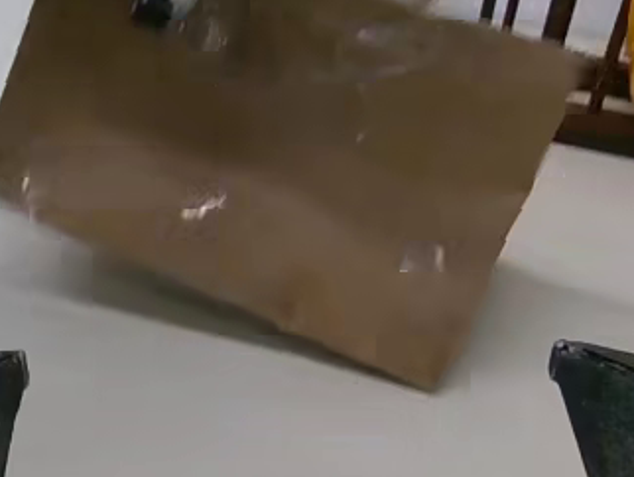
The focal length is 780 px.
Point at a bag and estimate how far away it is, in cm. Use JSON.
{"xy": [278, 166], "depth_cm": 27.9}
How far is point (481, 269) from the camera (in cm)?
26.9
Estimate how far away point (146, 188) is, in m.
0.284
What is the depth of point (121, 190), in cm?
28.4
